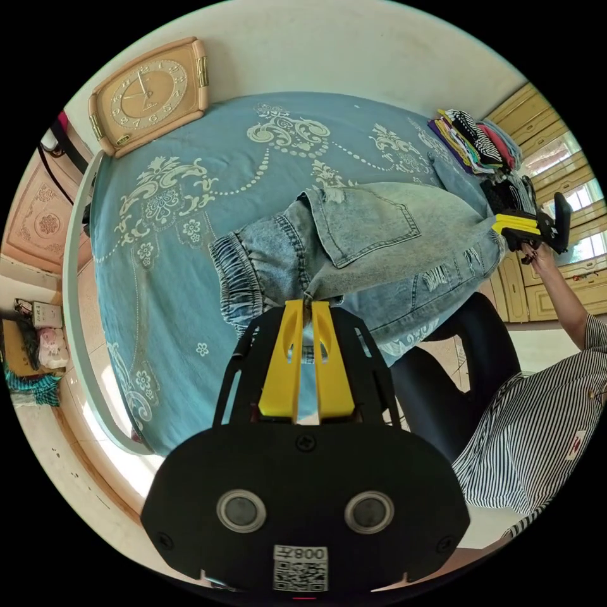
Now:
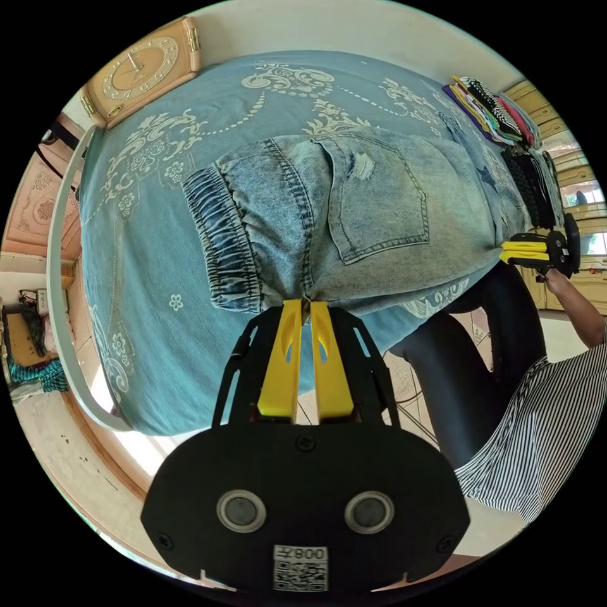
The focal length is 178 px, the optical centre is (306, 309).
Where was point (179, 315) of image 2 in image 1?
[205, 360]
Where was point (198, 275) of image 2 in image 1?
[222, 329]
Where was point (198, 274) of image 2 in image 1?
[222, 327]
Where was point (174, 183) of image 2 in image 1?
[193, 242]
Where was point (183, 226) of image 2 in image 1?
[206, 285]
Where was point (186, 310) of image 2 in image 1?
[211, 356]
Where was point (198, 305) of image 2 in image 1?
[222, 352]
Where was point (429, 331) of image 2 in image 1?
[407, 364]
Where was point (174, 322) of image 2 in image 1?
[200, 365]
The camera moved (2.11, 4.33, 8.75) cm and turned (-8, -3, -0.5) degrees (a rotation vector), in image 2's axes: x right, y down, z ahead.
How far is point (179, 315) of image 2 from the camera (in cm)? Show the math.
In image 1: (205, 360)
Lens distortion: too large to triangulate
Depth ≈ 24.0 cm
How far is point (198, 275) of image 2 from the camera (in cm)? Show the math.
In image 1: (222, 329)
Lens distortion: too large to triangulate
Depth ≈ 24.2 cm
